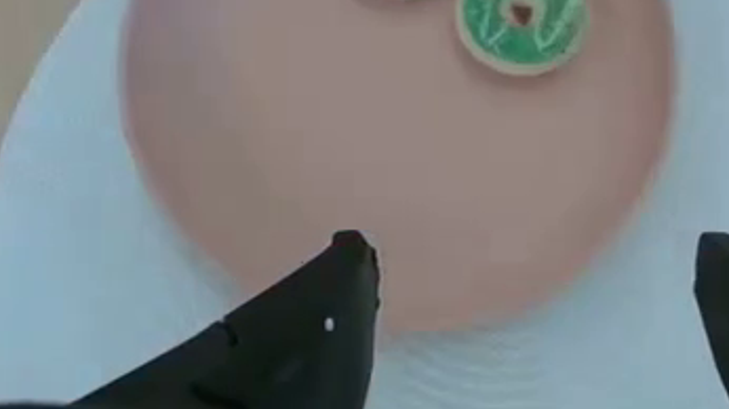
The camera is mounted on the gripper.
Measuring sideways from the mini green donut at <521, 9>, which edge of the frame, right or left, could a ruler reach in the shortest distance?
right
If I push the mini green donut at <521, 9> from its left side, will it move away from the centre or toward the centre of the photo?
away from the centre
